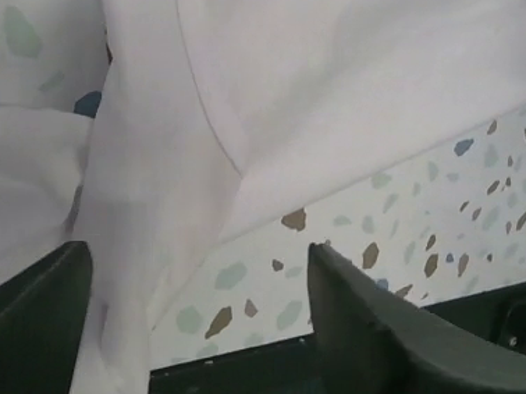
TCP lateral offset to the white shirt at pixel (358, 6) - 2.9 inches right.
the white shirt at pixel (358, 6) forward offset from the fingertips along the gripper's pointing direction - 6.0 inches.
